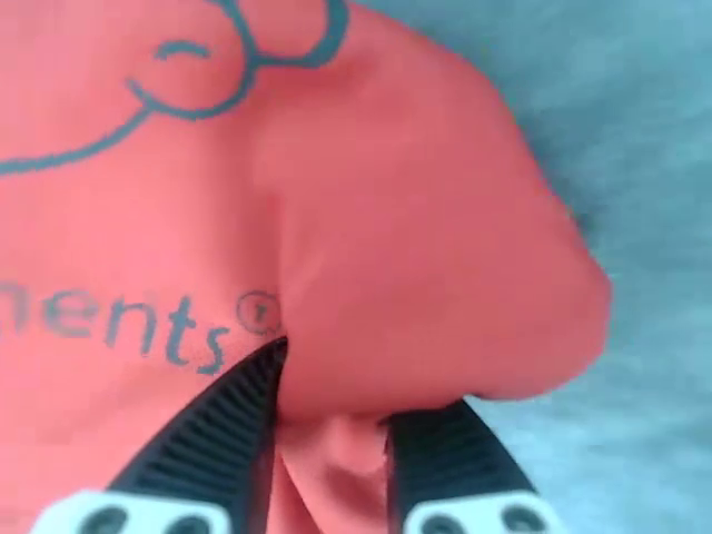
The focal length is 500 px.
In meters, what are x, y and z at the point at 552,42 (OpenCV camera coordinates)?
(0.038, -0.046, 0.103)

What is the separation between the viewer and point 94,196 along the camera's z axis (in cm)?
11.7

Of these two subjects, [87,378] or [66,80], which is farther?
[87,378]

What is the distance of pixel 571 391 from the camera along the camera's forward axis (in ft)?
0.436

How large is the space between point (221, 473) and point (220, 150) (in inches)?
2.63

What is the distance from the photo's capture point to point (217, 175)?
113 millimetres

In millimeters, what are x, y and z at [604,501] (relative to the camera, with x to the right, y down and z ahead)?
(69, 68, 145)

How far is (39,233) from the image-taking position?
0.122 m

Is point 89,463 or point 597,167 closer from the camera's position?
point 597,167

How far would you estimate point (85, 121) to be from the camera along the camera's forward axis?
111 millimetres

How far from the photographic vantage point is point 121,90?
0.354 feet

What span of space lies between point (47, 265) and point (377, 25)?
0.319ft

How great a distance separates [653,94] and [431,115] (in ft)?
0.152

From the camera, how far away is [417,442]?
9.5 cm

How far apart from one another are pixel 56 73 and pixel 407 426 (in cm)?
10.5

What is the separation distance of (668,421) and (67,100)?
0.166 metres

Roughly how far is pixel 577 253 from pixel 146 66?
0.329 feet

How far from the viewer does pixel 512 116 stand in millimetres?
106

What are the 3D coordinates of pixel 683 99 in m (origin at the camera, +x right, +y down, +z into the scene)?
(0.065, -0.035, 0.104)

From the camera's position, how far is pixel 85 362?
0.134 m

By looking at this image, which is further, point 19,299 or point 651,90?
point 19,299
